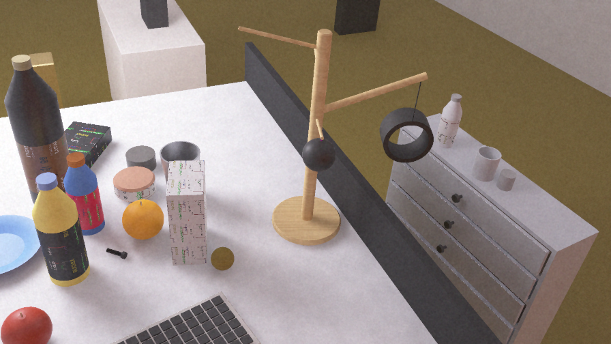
Looking at pixel (116,259) and pixel (596,254), the one further back is pixel (596,254).
The 3D distance between pixel (596,254) and the can @ (134,183) comes to 73.0 in.
The z-distance from the camera to the bottle @ (36,125) is 40.7 in.
Looking through the camera, the can @ (134,183) is about 46.5 in away.
The depth of pixel (89,160) is 49.4 in.
Pixel (228,229) is at a depth of 45.1 in.
